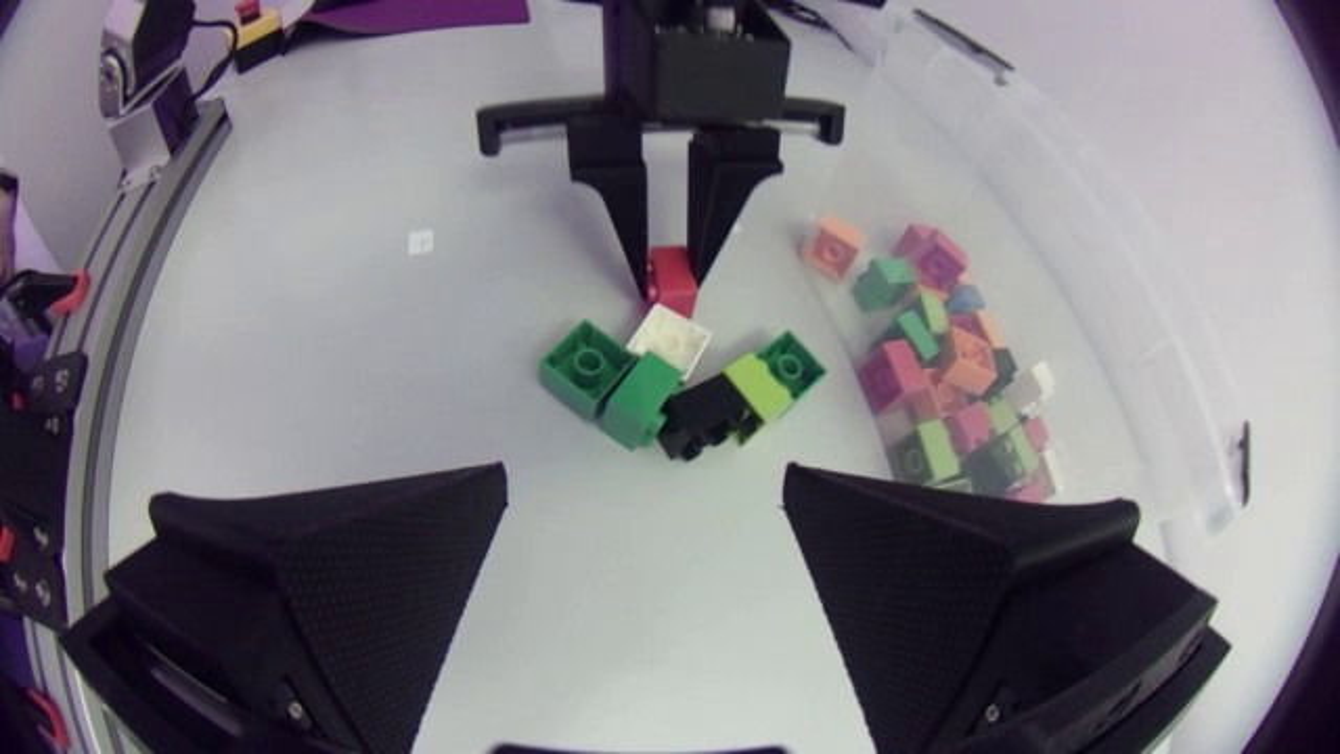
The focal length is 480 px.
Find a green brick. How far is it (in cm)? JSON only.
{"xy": [583, 367], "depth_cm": 22.1}
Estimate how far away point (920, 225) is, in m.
0.193
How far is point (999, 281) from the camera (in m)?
0.151
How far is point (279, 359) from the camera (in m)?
0.195
